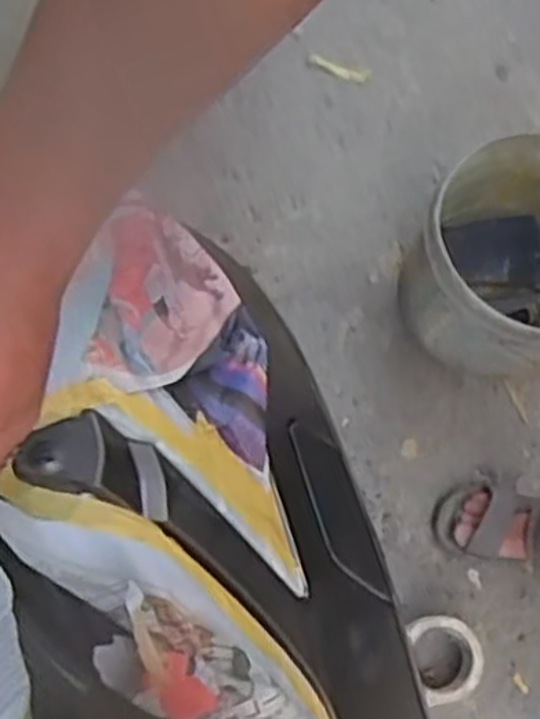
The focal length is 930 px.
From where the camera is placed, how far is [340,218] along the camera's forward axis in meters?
1.320

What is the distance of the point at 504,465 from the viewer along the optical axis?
48.63 inches

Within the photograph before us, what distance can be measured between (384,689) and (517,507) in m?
0.620

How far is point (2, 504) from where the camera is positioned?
0.451 metres

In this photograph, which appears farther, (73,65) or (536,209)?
(536,209)

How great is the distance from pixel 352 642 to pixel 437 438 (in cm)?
64.8

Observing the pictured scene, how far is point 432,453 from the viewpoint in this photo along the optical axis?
1.233 metres

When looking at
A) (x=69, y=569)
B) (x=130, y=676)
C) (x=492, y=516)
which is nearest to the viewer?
(x=130, y=676)

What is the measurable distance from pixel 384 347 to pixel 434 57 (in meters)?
0.433

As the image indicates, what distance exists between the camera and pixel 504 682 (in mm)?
1159

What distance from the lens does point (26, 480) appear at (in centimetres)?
46.4

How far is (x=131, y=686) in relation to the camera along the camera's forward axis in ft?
1.331

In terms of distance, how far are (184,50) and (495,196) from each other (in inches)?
38.54

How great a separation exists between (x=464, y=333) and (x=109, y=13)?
840mm

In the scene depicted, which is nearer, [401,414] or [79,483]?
[79,483]

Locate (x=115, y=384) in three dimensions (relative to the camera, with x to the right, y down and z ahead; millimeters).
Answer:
(-77, 13, 471)

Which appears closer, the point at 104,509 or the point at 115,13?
the point at 115,13

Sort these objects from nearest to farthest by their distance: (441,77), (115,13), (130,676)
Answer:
(115,13)
(130,676)
(441,77)

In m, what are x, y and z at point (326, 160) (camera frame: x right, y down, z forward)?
(0.080, -0.275, 1.312)

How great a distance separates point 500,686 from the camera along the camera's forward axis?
3.802ft

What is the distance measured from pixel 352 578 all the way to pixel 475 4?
3.433ft

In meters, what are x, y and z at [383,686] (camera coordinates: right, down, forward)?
(0.078, 0.227, 0.631)

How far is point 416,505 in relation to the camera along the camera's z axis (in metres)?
1.215
